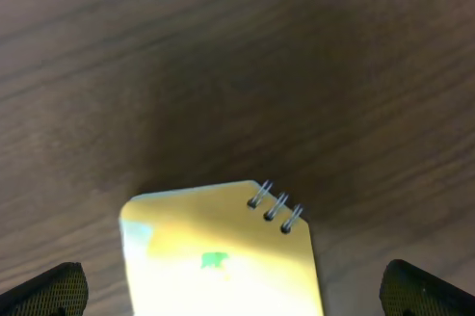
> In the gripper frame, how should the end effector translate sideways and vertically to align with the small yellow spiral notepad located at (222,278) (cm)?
Move 0.4 cm left and 2.5 cm down.
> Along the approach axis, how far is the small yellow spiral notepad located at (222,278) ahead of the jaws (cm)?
Roughly 2.9 cm ahead of the tips.
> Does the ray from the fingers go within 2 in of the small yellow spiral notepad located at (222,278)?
Yes
